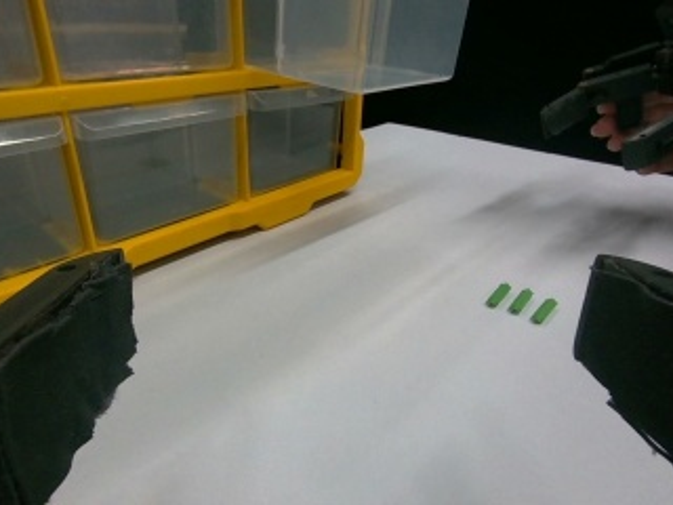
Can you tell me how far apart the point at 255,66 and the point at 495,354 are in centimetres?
23.5

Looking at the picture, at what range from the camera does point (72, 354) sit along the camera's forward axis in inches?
2.70

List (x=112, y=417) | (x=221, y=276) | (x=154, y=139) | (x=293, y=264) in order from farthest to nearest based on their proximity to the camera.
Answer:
(x=293, y=264)
(x=221, y=276)
(x=154, y=139)
(x=112, y=417)

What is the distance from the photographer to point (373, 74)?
10.29 inches

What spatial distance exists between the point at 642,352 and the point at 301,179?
1.111ft

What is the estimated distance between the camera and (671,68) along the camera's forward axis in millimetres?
341

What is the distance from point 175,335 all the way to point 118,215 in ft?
0.295

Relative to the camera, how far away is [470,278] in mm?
313

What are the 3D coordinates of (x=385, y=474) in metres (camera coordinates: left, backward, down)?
(-0.019, -0.178, 0.086)

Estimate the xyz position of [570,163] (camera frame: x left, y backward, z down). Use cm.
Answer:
(-28.6, -57.3, -11.0)

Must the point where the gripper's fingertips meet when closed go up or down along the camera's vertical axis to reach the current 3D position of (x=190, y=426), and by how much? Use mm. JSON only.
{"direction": "down", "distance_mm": 66}

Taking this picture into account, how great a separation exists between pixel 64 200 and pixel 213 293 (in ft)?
0.325

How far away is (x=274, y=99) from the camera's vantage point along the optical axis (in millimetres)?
329

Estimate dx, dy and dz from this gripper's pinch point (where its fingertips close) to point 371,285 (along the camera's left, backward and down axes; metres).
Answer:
(-0.019, -0.186, 0.014)

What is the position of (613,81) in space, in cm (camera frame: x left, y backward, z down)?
(-21.4, -36.4, -13.3)

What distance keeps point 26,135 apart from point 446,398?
237 millimetres

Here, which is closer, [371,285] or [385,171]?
[371,285]

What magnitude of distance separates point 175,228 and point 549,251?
0.277 m

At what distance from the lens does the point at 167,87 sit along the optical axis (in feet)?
0.872

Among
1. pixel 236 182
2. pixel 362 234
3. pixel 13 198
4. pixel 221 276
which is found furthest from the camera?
pixel 362 234

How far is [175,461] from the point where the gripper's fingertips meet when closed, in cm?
11.6

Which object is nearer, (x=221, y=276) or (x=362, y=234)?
(x=221, y=276)

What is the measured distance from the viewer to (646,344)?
79 millimetres

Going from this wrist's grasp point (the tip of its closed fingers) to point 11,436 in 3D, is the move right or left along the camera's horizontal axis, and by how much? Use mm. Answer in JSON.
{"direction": "left", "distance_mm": 45}

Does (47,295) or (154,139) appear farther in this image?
(154,139)

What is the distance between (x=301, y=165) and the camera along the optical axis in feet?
1.291

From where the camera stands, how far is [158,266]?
0.303m
